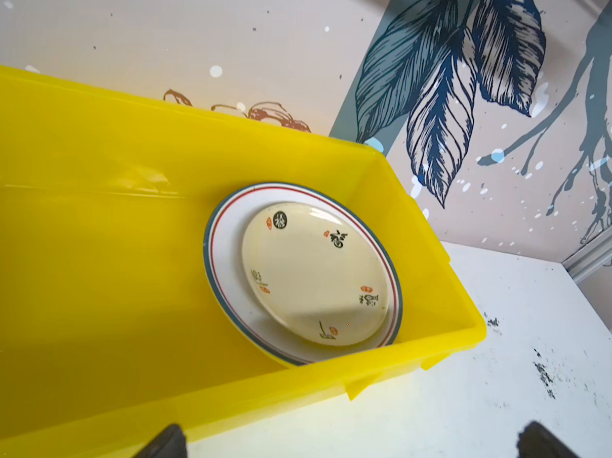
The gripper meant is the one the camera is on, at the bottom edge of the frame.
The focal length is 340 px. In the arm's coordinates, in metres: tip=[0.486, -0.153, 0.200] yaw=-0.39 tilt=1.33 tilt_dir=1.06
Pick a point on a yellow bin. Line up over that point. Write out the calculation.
Yellow bin: pixel (78, 169)
Going straight down, the gripper lands: below the image
Offset right in the image: about -0.179 m
Offset up in the image: about 0.218 m
Image right, in the arm's axes = (cos(yaw), sin(yaw)) = (cos(-0.39), sin(-0.39)) = (0.925, -0.380)
Image up, in the arm's axes = (-sin(yaw), cos(yaw)) = (0.380, 0.925)
Move = offset right * image right + offset up * image up = -0.179 * (0.925, -0.380) + 0.218 * (0.380, 0.925) = (-0.083, 0.270) m
Target = tip + move = (0.486, -0.153) + (-0.083, 0.270) = (0.403, 0.117) m
Distance to move = sqrt((-0.083)^2 + 0.270^2) = 0.282 m
Already lined up (within 0.02 m)? 0.282 >= 0.02, so no
